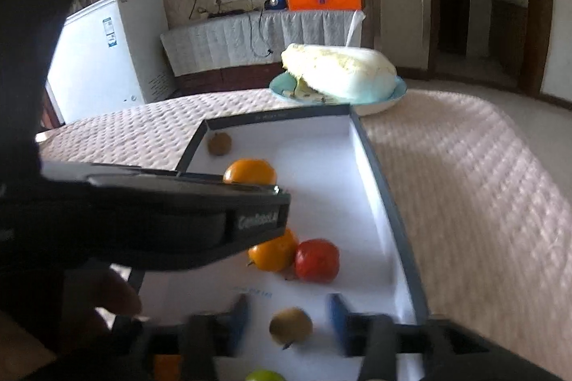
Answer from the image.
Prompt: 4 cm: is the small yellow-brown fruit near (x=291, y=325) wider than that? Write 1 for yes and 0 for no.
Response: 0

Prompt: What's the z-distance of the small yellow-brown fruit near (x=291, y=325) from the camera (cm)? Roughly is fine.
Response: 16 cm

